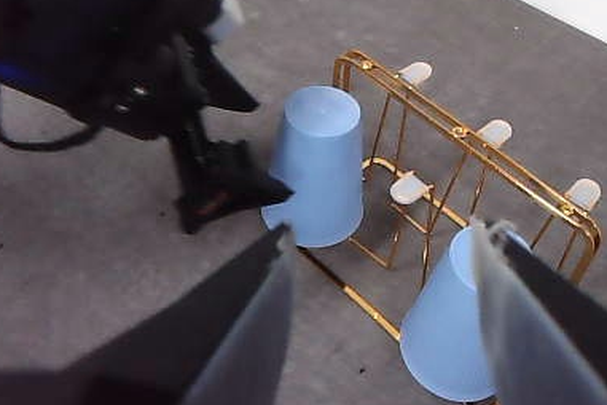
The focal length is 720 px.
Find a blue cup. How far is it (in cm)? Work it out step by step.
Location: (316, 158)
Edge pixels: (271, 166), (360, 166)
Apparent size = 360 - 271 = 89 px
True size ≈ 6.6 cm
Distance = focal length * true size / apparent size = 720 * 6.6 / 89 = 53.4 cm
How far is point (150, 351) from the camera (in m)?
0.08
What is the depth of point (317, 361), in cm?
53.6
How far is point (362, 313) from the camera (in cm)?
56.8
